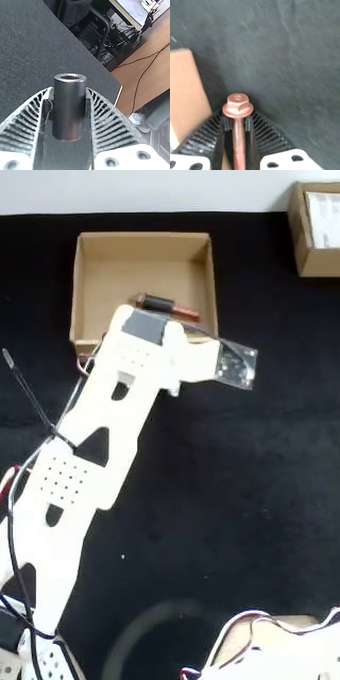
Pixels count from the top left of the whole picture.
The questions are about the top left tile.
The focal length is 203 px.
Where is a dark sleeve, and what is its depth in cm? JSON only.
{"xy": [68, 115], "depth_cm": 12.1}
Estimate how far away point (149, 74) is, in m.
1.108
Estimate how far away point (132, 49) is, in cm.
115.7
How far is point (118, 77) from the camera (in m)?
1.198
